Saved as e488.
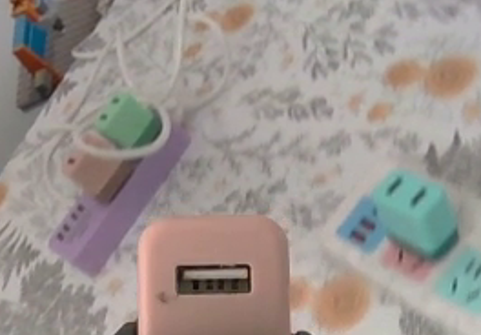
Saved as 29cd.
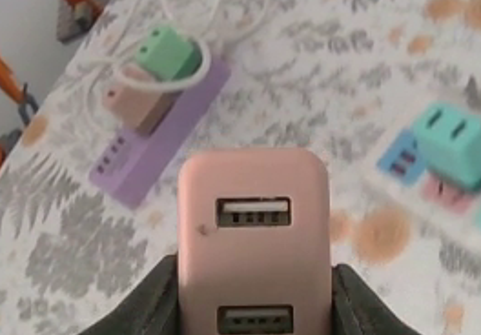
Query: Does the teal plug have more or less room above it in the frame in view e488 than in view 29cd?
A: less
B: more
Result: B
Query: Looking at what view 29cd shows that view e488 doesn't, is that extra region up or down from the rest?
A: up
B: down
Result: B
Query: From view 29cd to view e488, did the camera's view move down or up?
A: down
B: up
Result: B
